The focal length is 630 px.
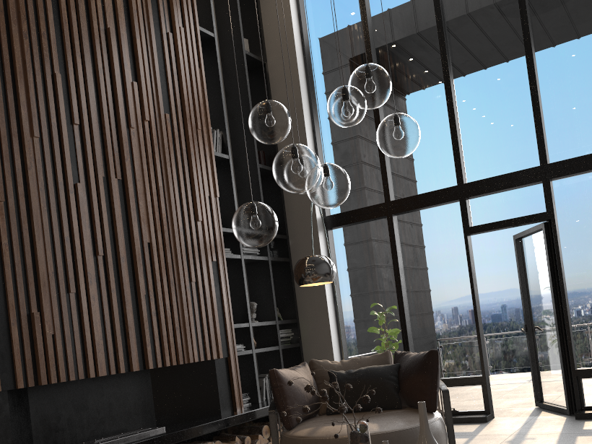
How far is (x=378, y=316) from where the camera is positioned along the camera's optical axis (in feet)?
24.0

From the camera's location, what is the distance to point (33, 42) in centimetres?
503

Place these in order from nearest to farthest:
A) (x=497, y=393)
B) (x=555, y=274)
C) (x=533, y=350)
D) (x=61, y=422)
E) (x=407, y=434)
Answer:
(x=407, y=434), (x=61, y=422), (x=555, y=274), (x=533, y=350), (x=497, y=393)

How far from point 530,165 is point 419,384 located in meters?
2.83

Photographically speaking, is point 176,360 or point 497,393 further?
point 497,393

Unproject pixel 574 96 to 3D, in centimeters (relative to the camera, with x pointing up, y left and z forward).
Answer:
(122, -274, 640)

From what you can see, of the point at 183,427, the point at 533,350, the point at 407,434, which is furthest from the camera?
the point at 533,350

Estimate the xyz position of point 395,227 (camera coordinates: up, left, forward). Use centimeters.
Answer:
(-6, -113, 724)

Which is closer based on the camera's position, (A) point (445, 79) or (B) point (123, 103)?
(B) point (123, 103)

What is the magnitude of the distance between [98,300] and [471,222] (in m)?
3.94

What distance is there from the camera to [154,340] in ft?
17.6

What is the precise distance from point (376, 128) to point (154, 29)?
2.64 metres

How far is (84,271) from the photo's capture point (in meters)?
4.94

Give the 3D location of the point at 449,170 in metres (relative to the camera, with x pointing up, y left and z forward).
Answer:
(0.55, -1.68, 7.02)

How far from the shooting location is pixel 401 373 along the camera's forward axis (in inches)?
207

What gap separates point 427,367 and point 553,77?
339 cm

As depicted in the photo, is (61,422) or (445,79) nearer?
(61,422)

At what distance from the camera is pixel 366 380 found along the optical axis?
207 inches

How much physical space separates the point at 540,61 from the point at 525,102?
405mm

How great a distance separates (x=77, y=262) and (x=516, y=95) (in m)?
4.63

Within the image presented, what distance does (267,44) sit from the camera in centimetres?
818

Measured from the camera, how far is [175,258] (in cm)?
580

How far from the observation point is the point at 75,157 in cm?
513
